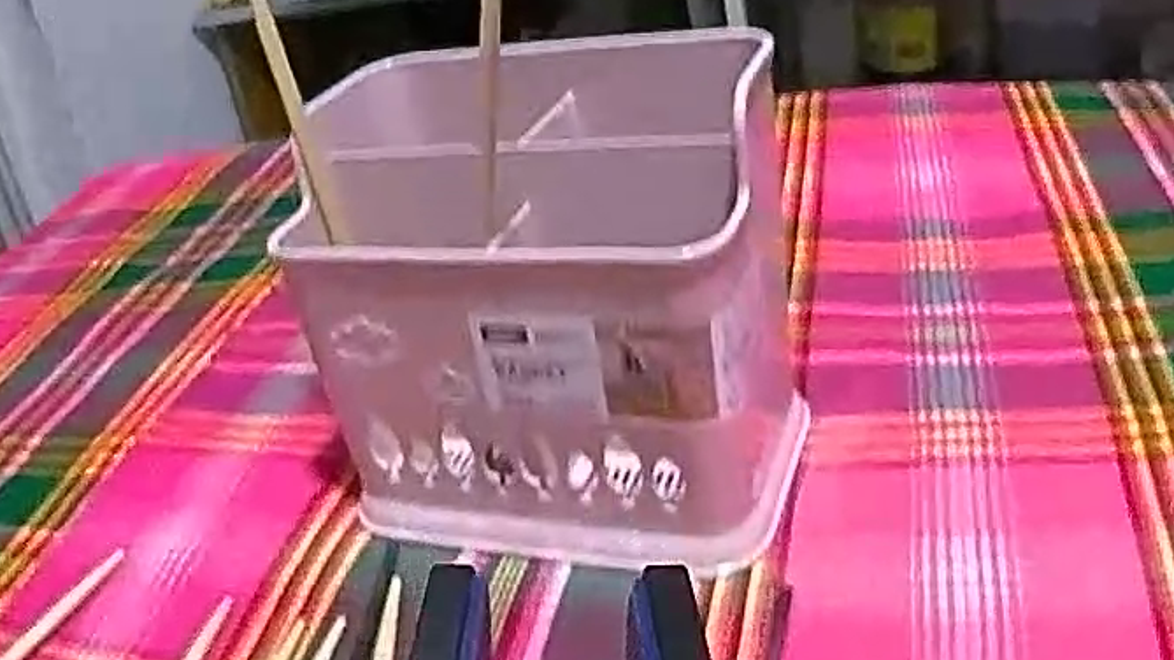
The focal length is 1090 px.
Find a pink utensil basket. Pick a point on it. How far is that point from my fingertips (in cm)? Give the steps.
Where the fingertips would meet: at (557, 628), depth: about 12.9 cm
Pink utensil basket: at (560, 376), depth: about 30.7 cm
Forward = object depth - fingertip depth = 30.7 - 12.9 = 17.8 cm
Right of the fingertips: about 0.2 cm
Down from the fingertips: about -2.3 cm
Distance = sqrt(forward^2 + right^2 + down^2) = sqrt(17.8^2 + 0.2^2 + (-2.3)^2) = 17.9 cm
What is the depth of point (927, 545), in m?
0.311
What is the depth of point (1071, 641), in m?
0.266
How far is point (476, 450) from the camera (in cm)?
33.7
